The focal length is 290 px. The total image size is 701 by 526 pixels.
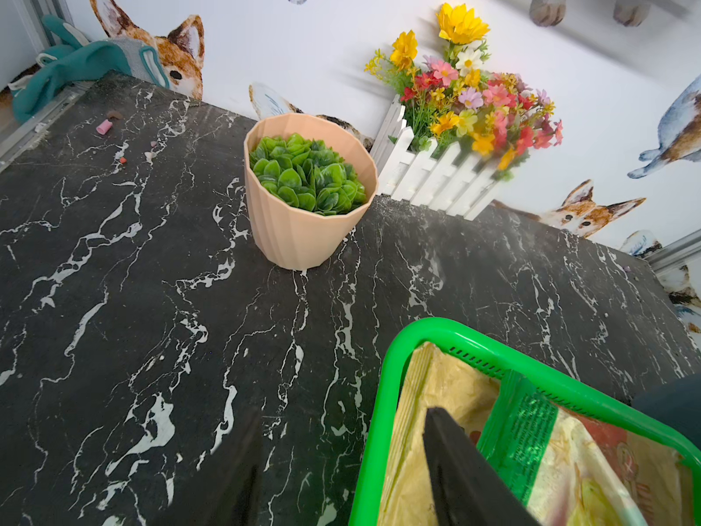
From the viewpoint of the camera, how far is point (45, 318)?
0.855 ft

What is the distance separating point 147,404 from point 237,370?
74 millimetres

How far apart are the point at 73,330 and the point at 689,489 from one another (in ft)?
1.948

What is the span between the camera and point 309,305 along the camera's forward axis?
0.349 meters

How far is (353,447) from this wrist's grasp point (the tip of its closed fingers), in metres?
0.228

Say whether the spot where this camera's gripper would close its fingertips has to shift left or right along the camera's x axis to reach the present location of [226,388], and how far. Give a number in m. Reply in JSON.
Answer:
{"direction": "left", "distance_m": 0.117}

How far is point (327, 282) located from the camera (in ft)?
1.222

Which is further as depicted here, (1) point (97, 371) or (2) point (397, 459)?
(1) point (97, 371)

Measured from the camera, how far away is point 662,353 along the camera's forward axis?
52.2 centimetres

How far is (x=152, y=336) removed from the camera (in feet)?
0.922

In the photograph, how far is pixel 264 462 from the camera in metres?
0.262

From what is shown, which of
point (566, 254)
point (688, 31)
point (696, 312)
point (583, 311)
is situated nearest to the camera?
point (688, 31)

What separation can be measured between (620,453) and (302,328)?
32.6cm

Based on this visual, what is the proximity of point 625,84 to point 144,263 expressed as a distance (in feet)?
2.188

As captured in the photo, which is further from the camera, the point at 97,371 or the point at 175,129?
the point at 175,129

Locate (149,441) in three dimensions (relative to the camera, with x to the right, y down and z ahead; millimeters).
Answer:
(-166, 137, 244)

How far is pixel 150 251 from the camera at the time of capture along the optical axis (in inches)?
12.57

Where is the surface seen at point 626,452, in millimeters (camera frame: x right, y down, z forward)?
(260, 167, 282)

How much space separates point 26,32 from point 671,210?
1099mm

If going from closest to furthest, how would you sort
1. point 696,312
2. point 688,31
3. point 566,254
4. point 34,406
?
1. point 34,406
2. point 688,31
3. point 566,254
4. point 696,312

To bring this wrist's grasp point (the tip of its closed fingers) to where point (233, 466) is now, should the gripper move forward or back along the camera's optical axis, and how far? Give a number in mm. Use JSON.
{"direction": "back", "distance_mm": 26}

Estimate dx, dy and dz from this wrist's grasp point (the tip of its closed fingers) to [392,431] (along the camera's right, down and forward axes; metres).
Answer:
(0.034, 0.078, 0.143)

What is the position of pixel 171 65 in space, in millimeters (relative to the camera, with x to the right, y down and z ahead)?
(-278, -286, 447)

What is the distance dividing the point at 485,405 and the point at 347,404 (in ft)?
0.435

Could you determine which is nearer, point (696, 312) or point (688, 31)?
point (688, 31)

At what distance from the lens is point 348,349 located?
33.8 cm

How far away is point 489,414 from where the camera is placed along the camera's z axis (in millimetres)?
265
